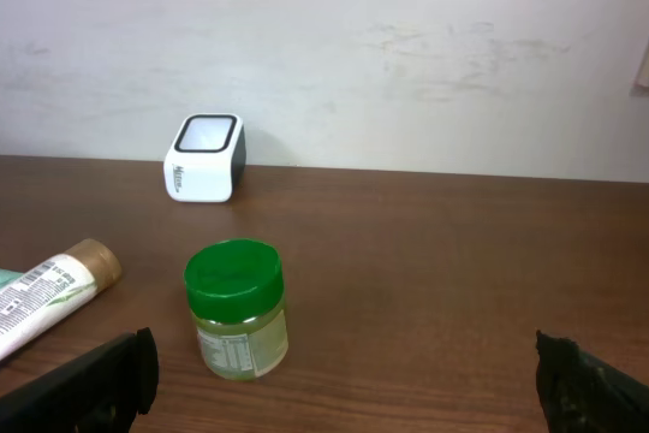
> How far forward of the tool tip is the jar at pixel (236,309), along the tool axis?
~12.8 centimetres.
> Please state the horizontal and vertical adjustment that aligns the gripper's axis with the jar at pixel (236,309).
6.5 centimetres left / 8.6 centimetres down.
